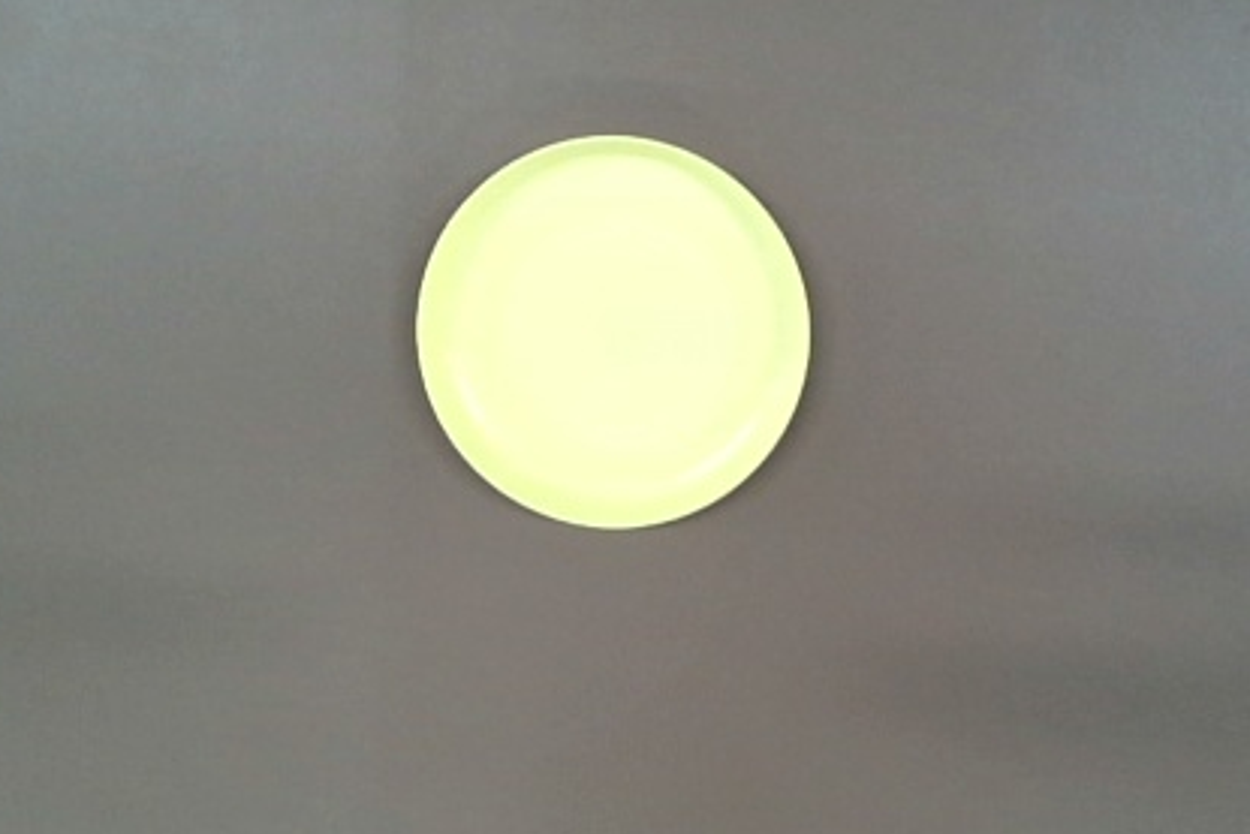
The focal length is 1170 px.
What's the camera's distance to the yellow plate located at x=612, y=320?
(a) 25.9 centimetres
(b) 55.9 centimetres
b
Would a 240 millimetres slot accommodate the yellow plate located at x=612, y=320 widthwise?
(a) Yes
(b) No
a
